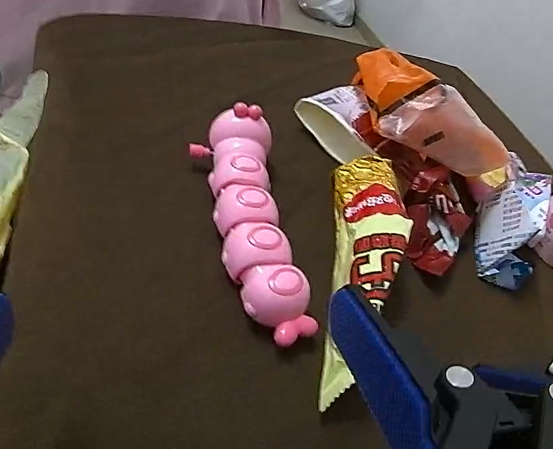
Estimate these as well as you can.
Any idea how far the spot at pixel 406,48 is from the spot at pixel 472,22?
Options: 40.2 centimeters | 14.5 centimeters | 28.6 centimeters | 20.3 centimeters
40.2 centimeters
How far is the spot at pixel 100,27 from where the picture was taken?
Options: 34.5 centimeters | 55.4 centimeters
34.5 centimeters
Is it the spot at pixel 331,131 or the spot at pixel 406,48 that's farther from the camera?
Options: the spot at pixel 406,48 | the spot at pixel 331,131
the spot at pixel 406,48
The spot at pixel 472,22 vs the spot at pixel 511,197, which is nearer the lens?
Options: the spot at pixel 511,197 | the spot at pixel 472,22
the spot at pixel 511,197
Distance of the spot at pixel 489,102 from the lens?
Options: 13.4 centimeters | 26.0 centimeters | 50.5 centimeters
50.5 centimeters
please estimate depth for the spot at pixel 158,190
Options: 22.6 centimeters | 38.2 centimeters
22.6 centimeters
